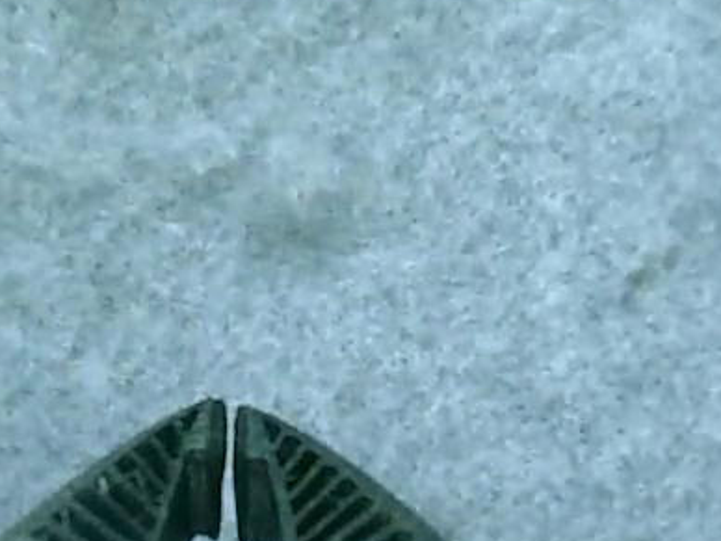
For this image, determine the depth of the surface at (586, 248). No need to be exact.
15 cm

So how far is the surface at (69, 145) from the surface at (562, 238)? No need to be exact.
9 cm

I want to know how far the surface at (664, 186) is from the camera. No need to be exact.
15 cm

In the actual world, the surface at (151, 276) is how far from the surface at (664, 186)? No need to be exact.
9 cm

